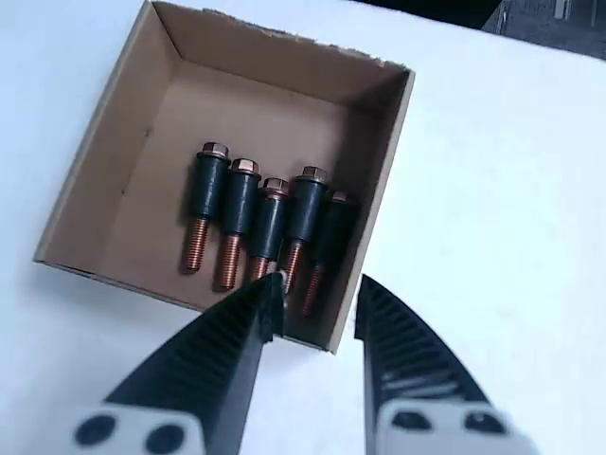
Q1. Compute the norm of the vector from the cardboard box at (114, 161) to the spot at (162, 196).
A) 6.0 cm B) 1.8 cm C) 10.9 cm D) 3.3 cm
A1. D

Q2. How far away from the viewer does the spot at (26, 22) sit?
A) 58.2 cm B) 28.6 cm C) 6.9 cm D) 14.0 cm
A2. B

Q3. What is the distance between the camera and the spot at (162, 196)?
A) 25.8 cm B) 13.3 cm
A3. A

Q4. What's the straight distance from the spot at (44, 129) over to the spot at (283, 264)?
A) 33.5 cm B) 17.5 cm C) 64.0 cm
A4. B

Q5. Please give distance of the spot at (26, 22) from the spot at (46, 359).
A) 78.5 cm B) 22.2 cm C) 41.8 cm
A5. B

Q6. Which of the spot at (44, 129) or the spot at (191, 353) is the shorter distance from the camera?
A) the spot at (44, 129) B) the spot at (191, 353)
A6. B

